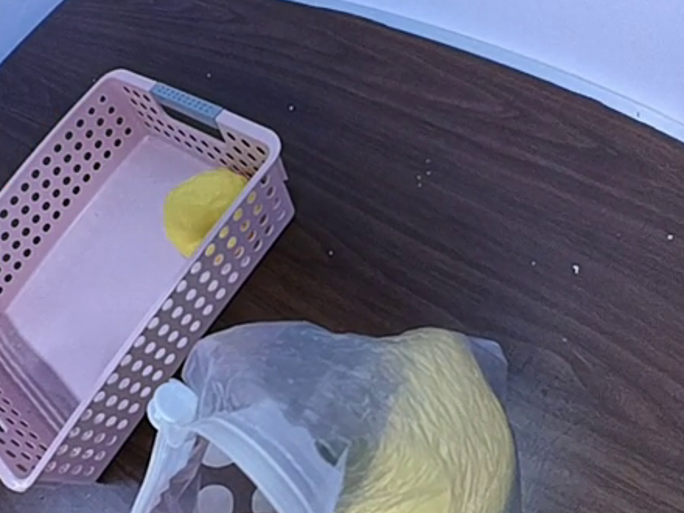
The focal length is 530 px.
1. In this picture, how far from the camera is the spot at pixel column 134, row 67?
roughly 539 mm
2. depth of the spot at pixel column 98, row 45
roughly 576 mm
3. What's the as-the-crow-flies distance from the spot at pixel column 603, row 48 to the spot at pixel column 258, row 297?
roughly 357 mm
4. As seen in the photo, which lies farther from the camera: the spot at pixel column 258, row 297 or the spot at pixel column 62, row 445?
the spot at pixel column 258, row 297
5. how far away is the spot at pixel column 628, row 148 from the camera in this shot
roughly 389 mm
